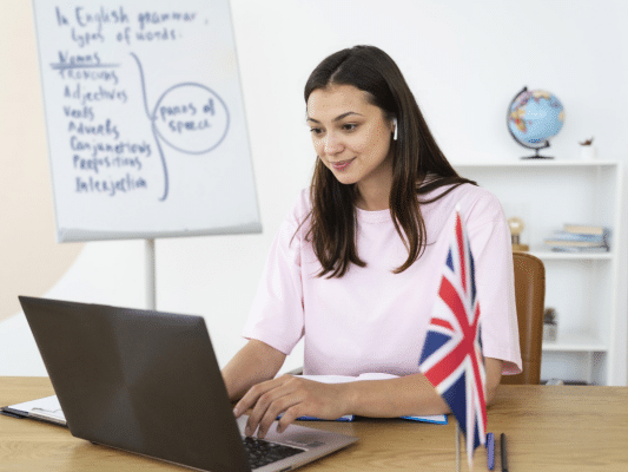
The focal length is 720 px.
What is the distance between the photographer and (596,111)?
306 centimetres

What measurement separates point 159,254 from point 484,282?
2.27 m

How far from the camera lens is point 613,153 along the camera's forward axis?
120 inches

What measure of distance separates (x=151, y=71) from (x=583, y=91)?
5.91ft

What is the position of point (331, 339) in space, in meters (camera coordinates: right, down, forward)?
(0.03, 0.20, 1.39)

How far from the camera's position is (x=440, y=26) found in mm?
3104

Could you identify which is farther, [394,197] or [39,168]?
[39,168]

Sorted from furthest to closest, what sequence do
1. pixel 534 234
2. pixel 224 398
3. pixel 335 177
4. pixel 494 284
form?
1. pixel 534 234
2. pixel 335 177
3. pixel 494 284
4. pixel 224 398

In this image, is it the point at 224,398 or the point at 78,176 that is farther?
the point at 78,176

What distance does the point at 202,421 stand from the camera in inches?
30.7

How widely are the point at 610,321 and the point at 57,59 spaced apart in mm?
2264

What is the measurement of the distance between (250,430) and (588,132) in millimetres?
2555

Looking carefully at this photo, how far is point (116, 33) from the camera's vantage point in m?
2.45

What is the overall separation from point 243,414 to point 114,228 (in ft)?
4.99

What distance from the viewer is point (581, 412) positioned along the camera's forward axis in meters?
1.09

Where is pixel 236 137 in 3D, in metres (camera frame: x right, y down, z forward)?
(-0.27, -0.34, 2.49)

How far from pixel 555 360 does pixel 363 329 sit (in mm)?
2040

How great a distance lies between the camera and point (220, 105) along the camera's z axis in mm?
2497

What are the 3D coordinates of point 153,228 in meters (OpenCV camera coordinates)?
(-0.55, -0.03, 2.45)

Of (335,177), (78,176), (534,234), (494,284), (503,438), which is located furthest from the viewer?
(534,234)

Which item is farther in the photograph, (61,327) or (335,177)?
(335,177)

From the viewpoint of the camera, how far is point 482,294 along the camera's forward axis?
4.00 feet

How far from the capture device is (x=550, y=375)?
3.15 m
